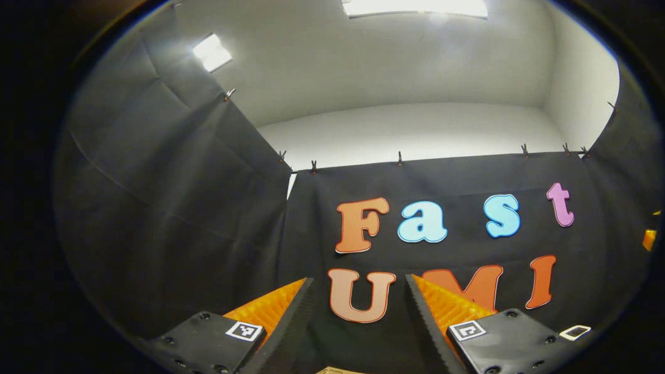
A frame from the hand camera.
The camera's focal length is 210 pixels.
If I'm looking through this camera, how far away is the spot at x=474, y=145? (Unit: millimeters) About 1417 millimeters.
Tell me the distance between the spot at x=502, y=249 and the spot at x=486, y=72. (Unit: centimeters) 217.4 centimeters or so.
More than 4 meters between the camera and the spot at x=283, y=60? nope
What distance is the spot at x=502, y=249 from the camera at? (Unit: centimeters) The spot at x=502, y=249 sits about 47.8 centimeters away.
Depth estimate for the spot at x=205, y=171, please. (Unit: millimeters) 622 millimeters from the camera.
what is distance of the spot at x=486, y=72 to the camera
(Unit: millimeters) Maybe 1331 millimeters.
